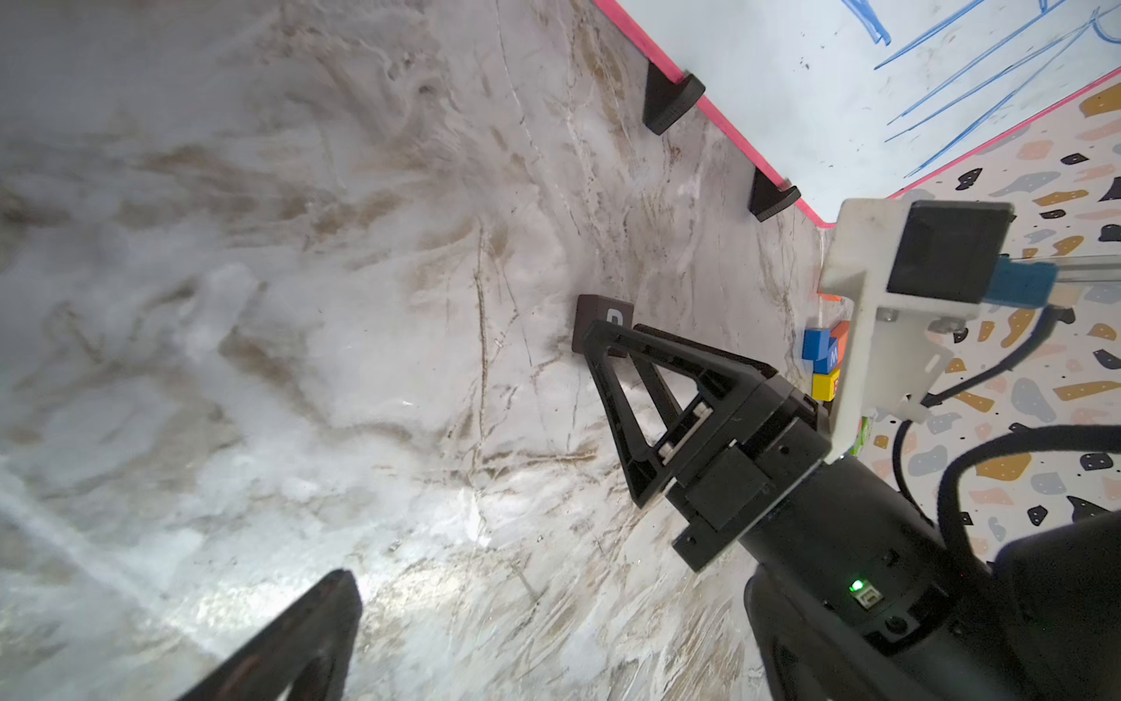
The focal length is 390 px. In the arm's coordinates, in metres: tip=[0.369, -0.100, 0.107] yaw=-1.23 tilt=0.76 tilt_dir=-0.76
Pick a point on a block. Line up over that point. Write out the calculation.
Block: pixel (593, 308)
Spot straight below the gripper: (411, 465)
Gap right in the picture ~ 0.091 m
Gap up in the picture ~ 0.060 m
Picture right, in the arm's axes = (cos(yaw), sin(yaw)) = (cos(-1.23), sin(-1.23)) = (0.334, -0.942)
Picture up, in the arm's axes = (-sin(yaw), cos(yaw)) = (0.942, 0.334)
Move = gap right * picture right + gap up * picture up = 0.091 * (0.334, -0.942) + 0.060 * (0.942, 0.334) = (0.087, -0.066) m
Goal = tip + move = (0.369, -0.100) + (0.087, -0.066) = (0.456, -0.166) m
Length of the move = sqrt(0.087**2 + (-0.066)**2) = 0.109 m
Already lined up (within 0.02 m)? 0.109 >= 0.02, so no
